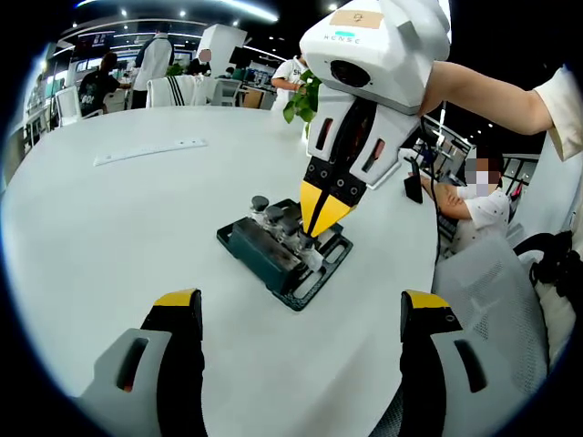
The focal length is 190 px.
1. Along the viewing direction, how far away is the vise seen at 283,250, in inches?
7.2 inches
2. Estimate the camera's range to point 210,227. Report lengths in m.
0.230 meters
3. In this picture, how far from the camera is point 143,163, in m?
0.284 meters
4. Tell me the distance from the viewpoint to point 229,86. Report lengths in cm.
239.8 centimeters
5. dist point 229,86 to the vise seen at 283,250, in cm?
316.2 centimeters
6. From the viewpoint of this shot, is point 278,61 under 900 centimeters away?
Yes
